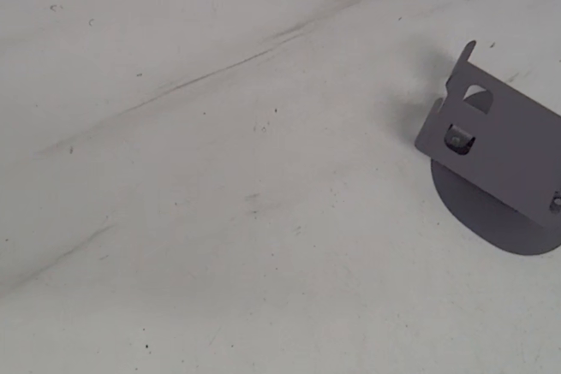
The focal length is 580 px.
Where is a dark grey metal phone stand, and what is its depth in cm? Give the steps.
Pixel: (509, 155)
Edges: (455, 217), (544, 107)
Size in pixels = sqrt((544 - 455)^2 + (217 - 107)^2) = 141 px
Physical size: about 6.8 cm
Depth = focal length * physical size / size in pixels = 580 * 6.8 / 141 = 28.0 cm
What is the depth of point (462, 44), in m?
0.318
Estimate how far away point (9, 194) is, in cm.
27.3
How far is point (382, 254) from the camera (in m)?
0.281
